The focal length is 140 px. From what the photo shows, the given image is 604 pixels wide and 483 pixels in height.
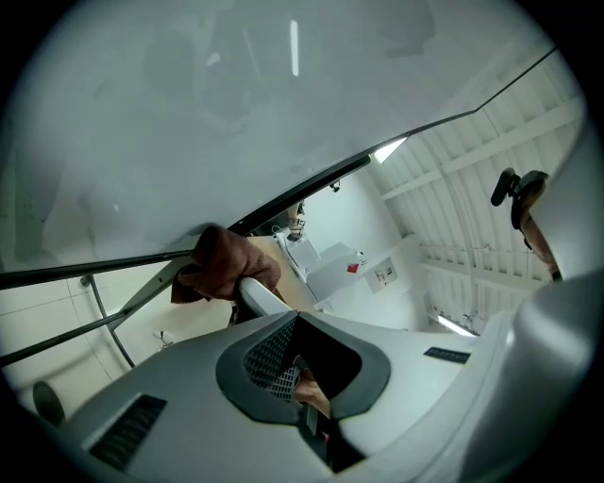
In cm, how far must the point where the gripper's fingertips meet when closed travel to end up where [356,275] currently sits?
215.4

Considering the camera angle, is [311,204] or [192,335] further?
[311,204]

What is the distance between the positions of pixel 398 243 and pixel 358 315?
5.056ft

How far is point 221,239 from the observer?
5.57 inches

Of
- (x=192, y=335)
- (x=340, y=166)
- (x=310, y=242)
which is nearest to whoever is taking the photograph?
(x=340, y=166)

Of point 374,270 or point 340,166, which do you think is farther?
point 374,270

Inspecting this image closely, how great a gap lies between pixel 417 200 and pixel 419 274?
1.54 m

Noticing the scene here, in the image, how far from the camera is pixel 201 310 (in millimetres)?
929

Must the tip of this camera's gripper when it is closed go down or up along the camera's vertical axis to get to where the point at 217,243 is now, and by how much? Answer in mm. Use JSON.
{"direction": "up", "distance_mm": 47}

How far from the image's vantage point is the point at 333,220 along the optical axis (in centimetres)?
254.2

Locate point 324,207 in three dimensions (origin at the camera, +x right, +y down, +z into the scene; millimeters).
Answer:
(460, -564, 2549)

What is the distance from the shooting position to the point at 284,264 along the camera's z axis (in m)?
1.13

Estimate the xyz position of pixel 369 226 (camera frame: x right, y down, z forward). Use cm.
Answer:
(131.7, -20.6, 250.6)

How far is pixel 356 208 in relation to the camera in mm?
2519

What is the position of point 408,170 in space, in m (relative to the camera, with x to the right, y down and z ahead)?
(1.687, -1.047, 1.771)

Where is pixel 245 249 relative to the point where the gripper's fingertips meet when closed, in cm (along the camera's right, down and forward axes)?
(-7.5, -3.9, 6.4)

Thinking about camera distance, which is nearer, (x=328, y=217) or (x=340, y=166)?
(x=340, y=166)

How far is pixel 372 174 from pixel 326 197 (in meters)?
1.08

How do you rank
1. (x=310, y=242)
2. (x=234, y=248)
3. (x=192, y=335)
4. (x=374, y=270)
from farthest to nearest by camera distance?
(x=374, y=270), (x=310, y=242), (x=192, y=335), (x=234, y=248)

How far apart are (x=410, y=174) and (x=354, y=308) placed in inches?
96.76

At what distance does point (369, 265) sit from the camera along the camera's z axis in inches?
92.53

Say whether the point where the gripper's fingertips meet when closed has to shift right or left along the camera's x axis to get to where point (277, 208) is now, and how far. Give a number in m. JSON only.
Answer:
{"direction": "left", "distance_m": 0.038}

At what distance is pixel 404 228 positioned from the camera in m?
2.48

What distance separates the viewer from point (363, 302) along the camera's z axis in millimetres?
2369

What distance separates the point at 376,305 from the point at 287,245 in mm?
2189

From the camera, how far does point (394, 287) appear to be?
236.1cm
